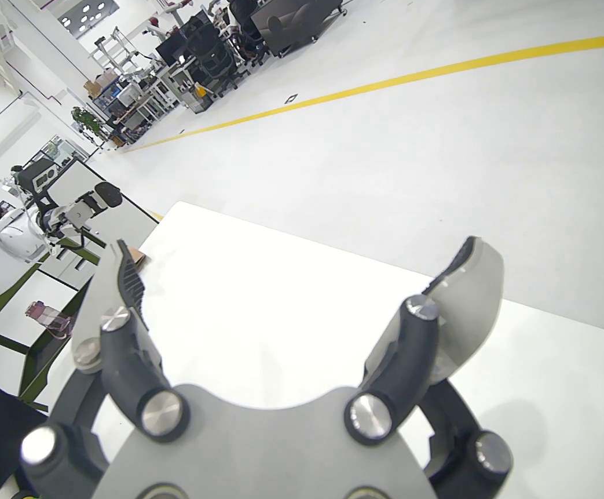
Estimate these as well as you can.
The estimated depth of the spot at (10, 120) from the camera is four hundred ninety-four centimetres.
The scene depth at the spot at (328, 286) is thirty-seven centimetres.
Relative to the camera, the spot at (447, 61) is deeper than the spot at (335, 275) by one hundred twenty-two centimetres.
Of the spot at (339, 307) and the spot at (213, 99), the more remote from the camera is the spot at (213, 99).
